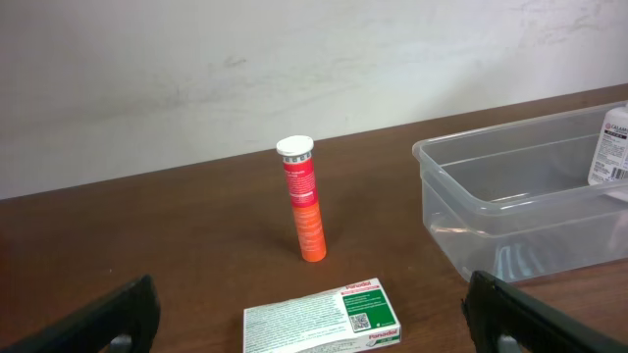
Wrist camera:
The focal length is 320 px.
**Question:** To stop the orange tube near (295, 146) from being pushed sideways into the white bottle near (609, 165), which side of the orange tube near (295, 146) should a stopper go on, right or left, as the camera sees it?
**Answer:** Right.

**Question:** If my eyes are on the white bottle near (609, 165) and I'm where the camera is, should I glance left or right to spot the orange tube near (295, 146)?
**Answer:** Left.

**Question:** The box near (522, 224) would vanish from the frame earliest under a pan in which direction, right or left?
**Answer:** Left.

